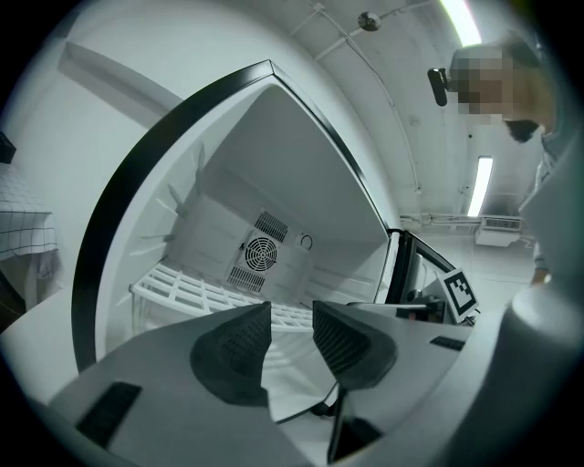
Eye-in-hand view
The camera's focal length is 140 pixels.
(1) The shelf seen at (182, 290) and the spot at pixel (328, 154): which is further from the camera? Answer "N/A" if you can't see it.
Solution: spot at pixel (328, 154)
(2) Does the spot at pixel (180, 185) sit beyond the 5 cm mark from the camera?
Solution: yes
